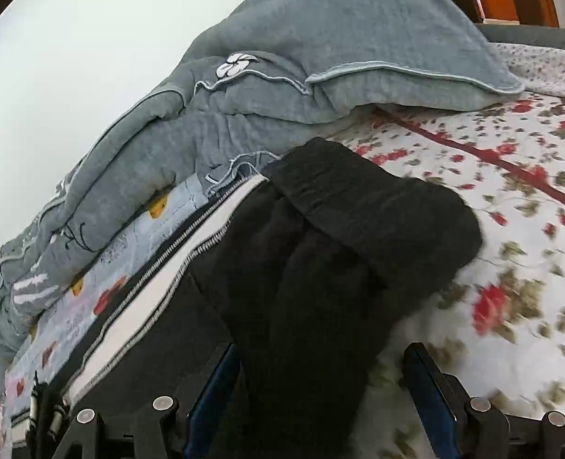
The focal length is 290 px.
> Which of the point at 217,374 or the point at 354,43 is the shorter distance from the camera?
point at 217,374
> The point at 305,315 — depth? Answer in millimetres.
96
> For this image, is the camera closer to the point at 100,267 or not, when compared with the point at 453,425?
No
